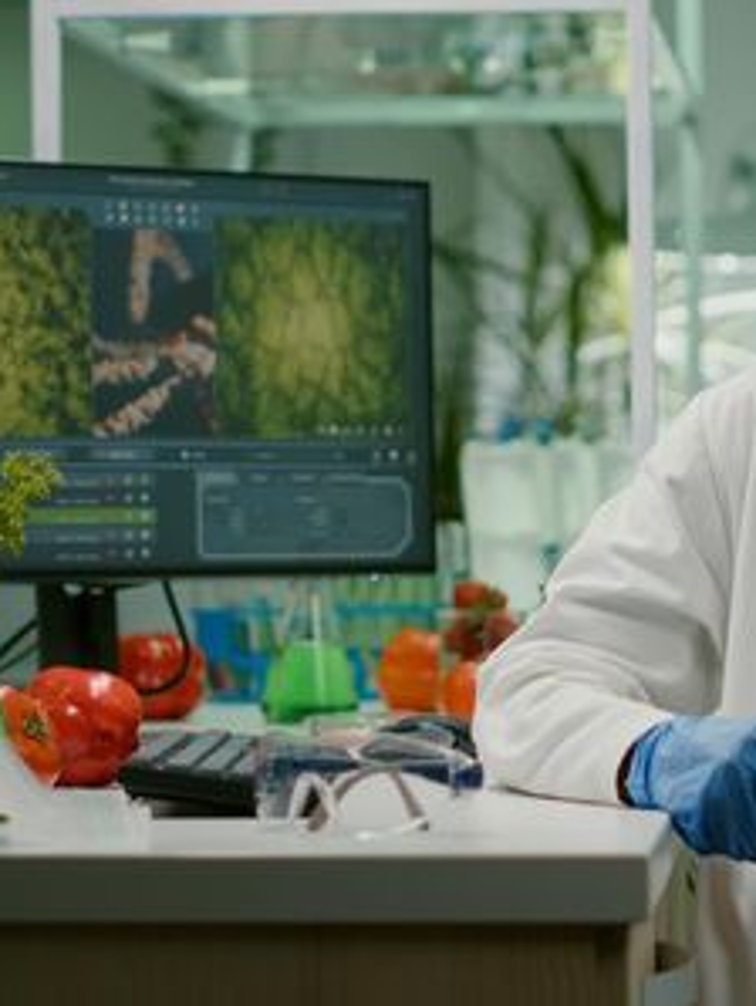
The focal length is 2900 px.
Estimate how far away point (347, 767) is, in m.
1.805
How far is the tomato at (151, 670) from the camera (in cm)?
274.4
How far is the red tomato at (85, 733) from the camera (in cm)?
210.0
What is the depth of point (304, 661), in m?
2.787
